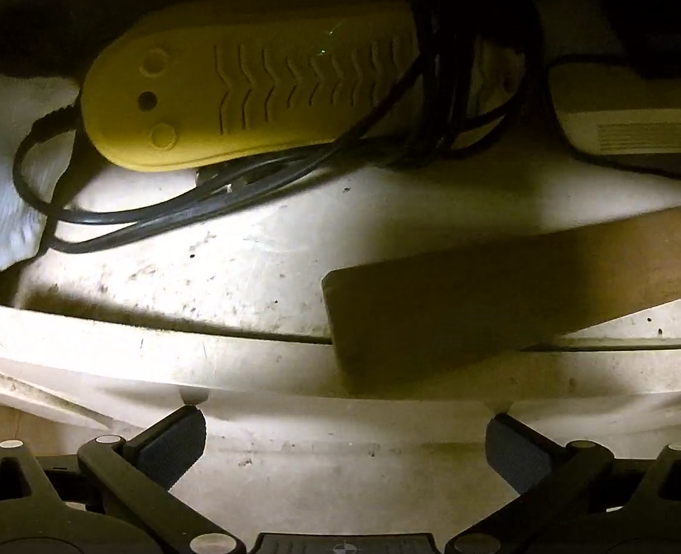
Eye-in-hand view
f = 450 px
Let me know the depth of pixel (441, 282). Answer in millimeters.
approximately 123 mm
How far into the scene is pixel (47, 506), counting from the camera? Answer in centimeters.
approximately 5.8 cm
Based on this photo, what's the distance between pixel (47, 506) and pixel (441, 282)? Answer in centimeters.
approximately 10.9 cm
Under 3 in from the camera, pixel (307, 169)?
no
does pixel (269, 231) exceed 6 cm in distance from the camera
yes
